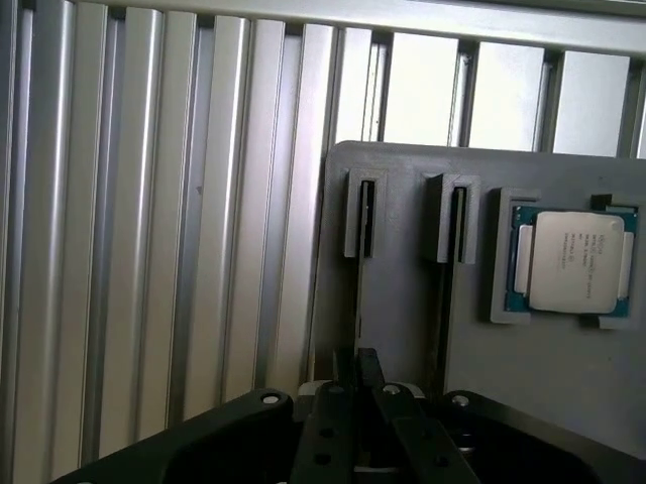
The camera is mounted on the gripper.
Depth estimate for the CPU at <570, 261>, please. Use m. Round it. around 0.17 metres
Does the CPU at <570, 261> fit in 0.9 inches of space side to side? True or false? false
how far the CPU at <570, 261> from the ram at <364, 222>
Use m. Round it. around 0.09 metres
